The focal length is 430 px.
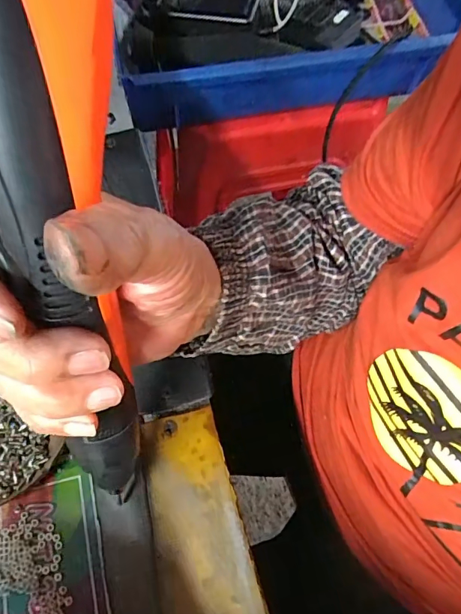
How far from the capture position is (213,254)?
0.669 ft

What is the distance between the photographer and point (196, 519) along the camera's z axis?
0.225 meters

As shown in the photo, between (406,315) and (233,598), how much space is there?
0.577ft

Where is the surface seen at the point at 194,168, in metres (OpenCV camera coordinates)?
(-0.049, -0.175, 0.606)

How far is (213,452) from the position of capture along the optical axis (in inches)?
9.67

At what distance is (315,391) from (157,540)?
0.635 feet

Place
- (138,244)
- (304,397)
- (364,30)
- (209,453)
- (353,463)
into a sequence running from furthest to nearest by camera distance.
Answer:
(364,30) → (304,397) → (353,463) → (209,453) → (138,244)

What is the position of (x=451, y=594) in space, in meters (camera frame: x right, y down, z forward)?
(0.153, 0.200, 0.278)

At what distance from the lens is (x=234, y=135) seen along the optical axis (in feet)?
1.924

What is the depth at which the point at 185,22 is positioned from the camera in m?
0.583

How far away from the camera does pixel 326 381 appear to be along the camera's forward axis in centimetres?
35.9

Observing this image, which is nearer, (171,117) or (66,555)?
(66,555)

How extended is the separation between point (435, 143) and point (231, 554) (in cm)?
23.8

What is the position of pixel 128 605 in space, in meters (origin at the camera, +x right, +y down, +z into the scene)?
(-0.053, 0.156, 0.201)

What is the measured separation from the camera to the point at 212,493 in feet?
0.761

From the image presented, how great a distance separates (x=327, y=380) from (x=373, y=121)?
1.317 feet

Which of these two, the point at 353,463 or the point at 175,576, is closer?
the point at 175,576

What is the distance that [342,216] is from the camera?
306 millimetres

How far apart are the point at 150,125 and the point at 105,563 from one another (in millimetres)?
491

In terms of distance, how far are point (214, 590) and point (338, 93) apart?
562 millimetres

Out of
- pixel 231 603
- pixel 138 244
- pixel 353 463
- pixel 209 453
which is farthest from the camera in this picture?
pixel 353 463

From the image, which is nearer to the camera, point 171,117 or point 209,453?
point 209,453

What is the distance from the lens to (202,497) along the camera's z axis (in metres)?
0.232
